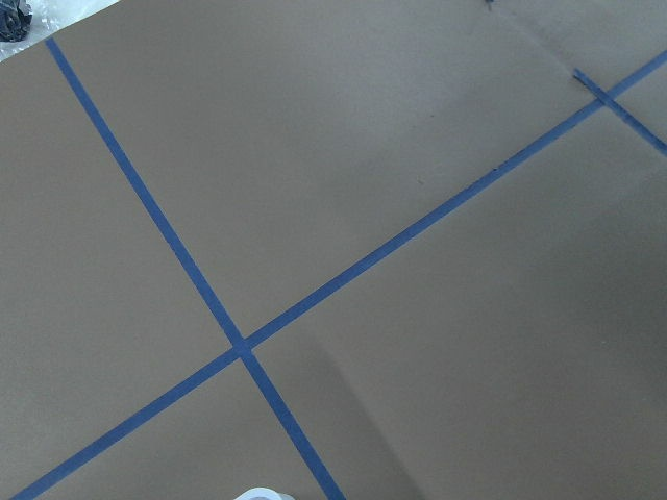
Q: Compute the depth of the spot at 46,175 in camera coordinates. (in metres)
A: 0.442
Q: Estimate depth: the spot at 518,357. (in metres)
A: 0.368
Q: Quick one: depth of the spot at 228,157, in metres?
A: 0.443
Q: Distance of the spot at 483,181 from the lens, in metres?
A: 0.425
